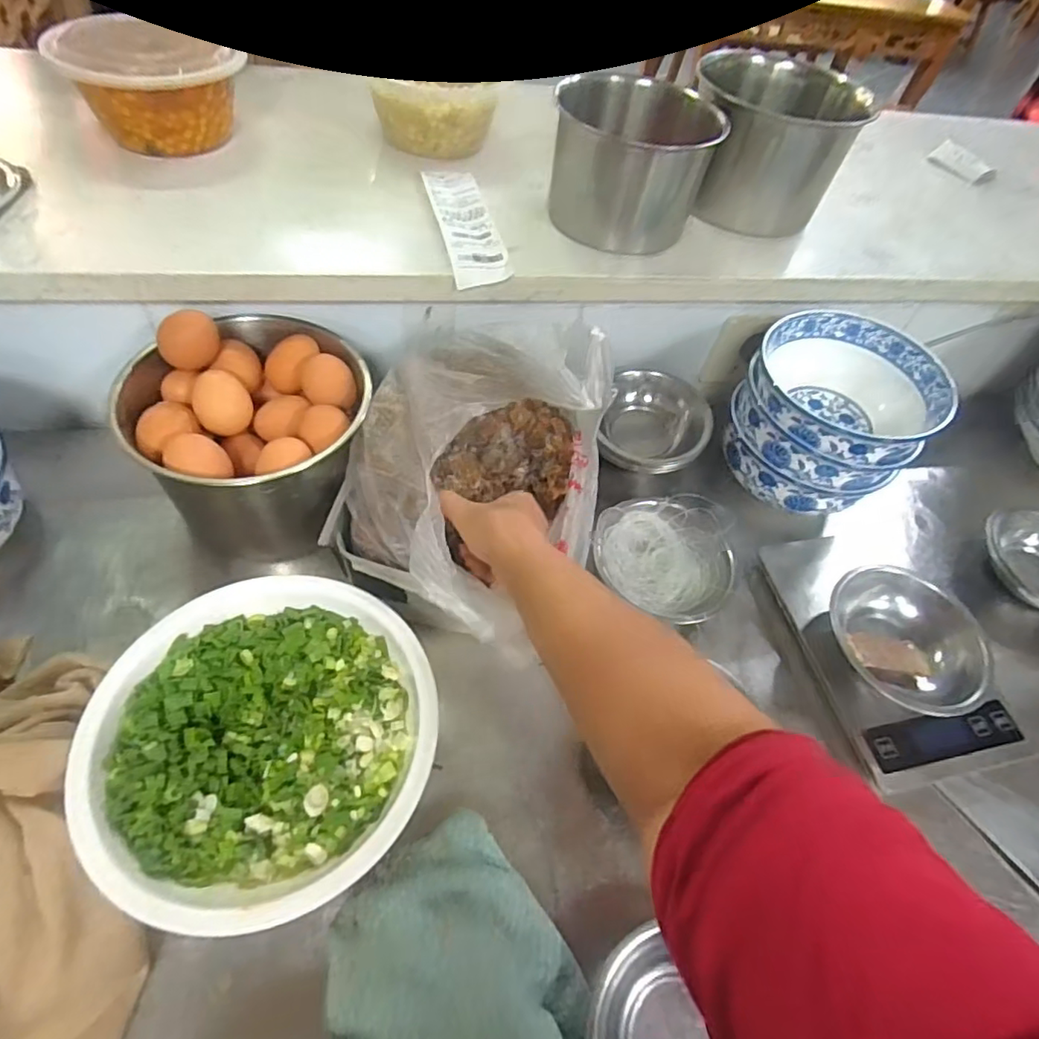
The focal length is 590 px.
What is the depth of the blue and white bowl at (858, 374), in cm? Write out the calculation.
Edges: (765, 331), (945, 428)
Physical size: about 19.9 cm
Size in the image = sqrt((945 - 765)^2 + (428 - 331)^2) = 204 px
Depth = focal length * physical size / size in the image = 590 * 19.9 / 204 = 57.6 cm
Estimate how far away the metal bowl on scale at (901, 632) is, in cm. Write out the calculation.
Edges: (831, 592), (990, 691)
Physical size: about 16.3 cm
Size in the image = sqrt((990 - 831)^2 + (691 - 592)^2) = 187 px
Depth = focal length * physical size / size in the image = 590 * 16.3 / 187 = 51.4 cm
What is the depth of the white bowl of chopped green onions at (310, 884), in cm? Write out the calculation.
Edges: (68, 754), (436, 754)
Physical size: about 25.6 cm
Size in the image = 436 - 68 = 368 px
Depth = focal length * physical size / size in the image = 590 * 25.6 / 368 = 41.0 cm
